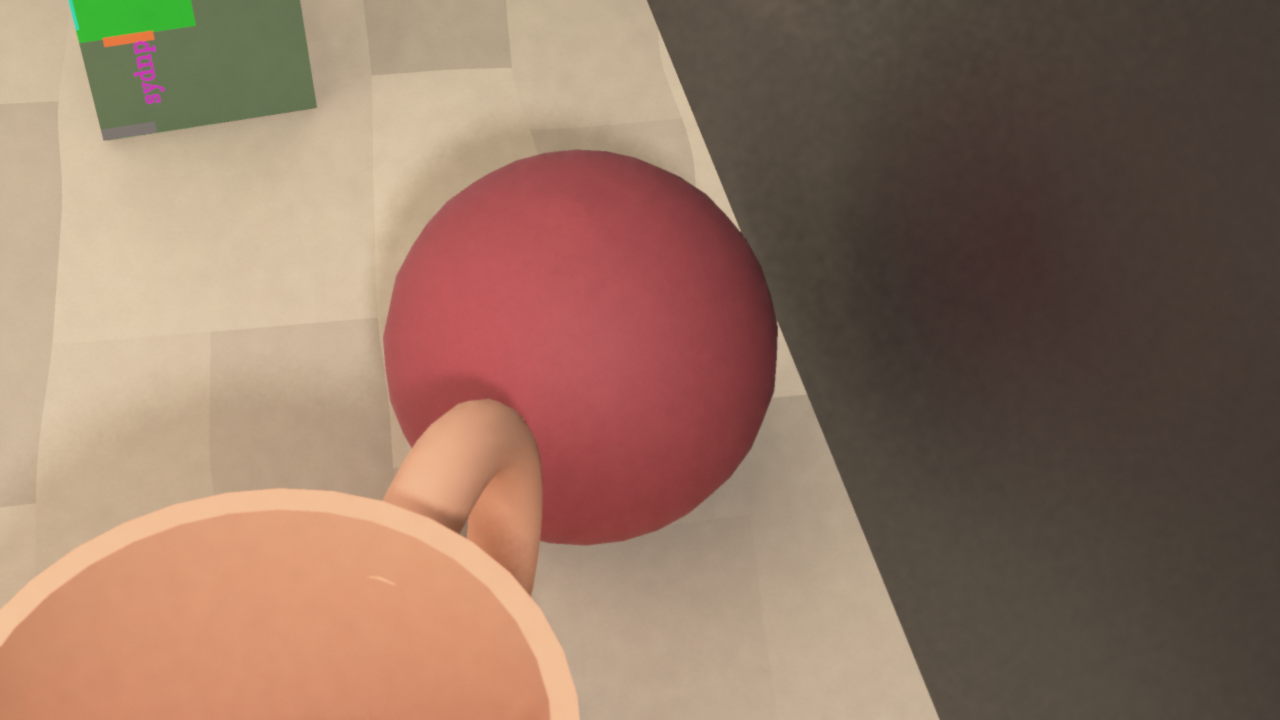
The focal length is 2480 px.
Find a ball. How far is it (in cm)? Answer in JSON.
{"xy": [591, 334], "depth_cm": 33.0}
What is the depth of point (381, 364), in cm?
39.4
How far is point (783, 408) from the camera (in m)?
0.387
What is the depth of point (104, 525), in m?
0.374
